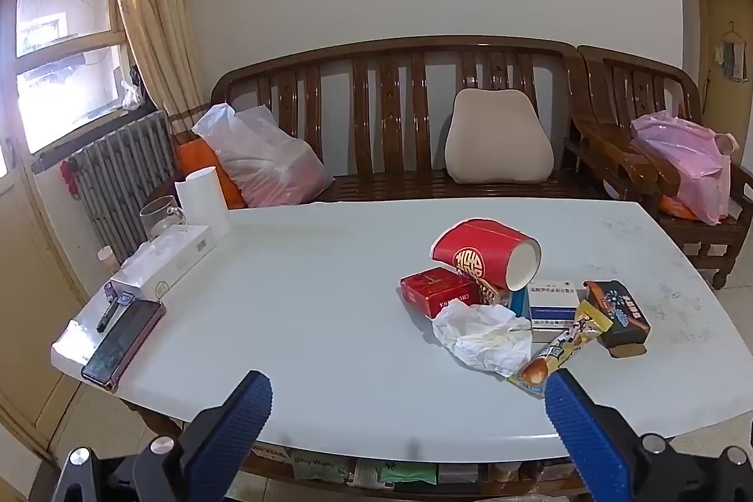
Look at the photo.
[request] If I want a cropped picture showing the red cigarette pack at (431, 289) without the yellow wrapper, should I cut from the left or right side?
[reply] right
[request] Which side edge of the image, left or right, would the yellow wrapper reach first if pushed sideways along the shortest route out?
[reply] right
